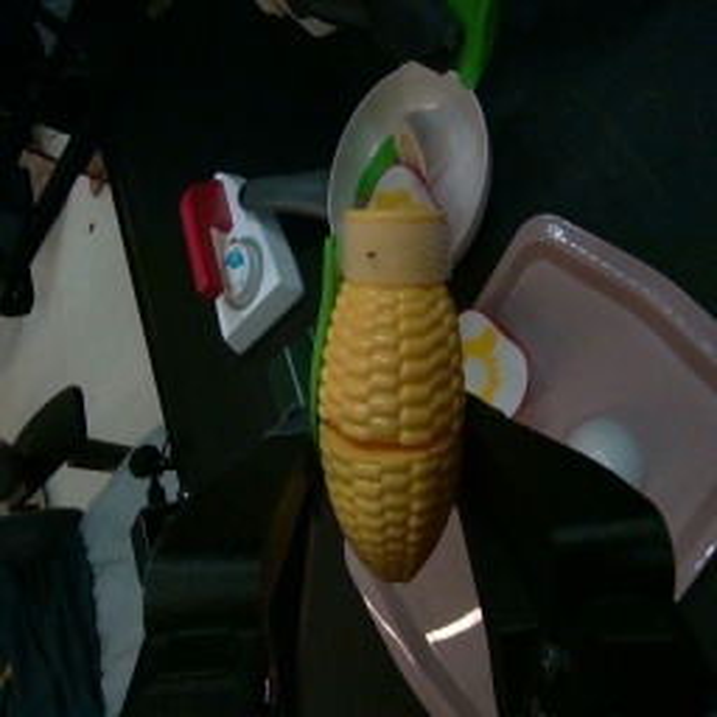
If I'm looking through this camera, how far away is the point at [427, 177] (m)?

0.325

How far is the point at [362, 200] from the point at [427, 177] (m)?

0.051

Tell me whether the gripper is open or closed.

The gripper is partly open, with its jaws on either side of the toy corn.

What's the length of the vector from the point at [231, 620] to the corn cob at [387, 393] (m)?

0.037

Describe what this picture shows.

A yellow toy corn cob is between two black gripper jaws above a dark table with a pinkish tray, a white bowl-shaped item and other toy-like objects.

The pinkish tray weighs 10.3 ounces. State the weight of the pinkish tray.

10.3 ounces

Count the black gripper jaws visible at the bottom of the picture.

Two jaws

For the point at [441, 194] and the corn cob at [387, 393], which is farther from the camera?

point at [441, 194]

